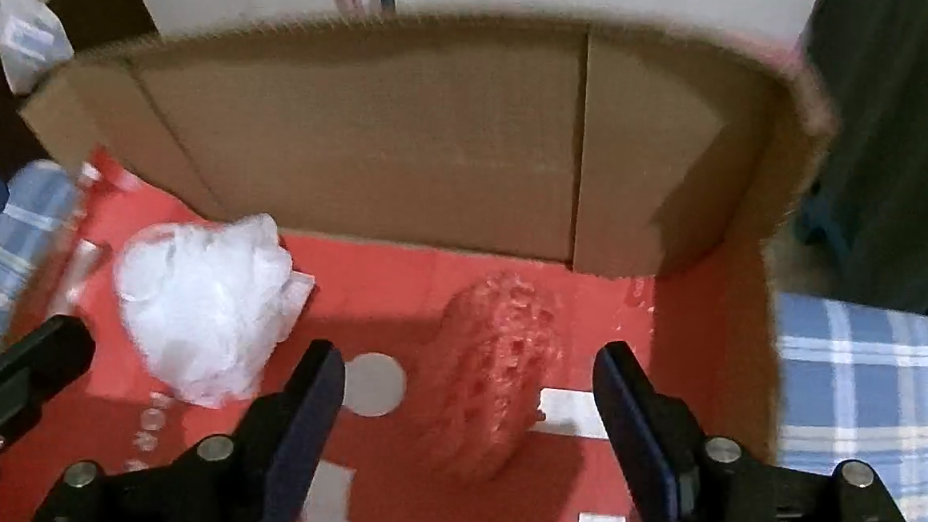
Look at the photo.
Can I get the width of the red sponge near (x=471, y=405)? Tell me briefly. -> 0.047 m or so.
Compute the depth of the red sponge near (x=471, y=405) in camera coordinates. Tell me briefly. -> About 0.169 m from the camera.
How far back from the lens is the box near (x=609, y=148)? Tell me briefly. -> 0.176 m.
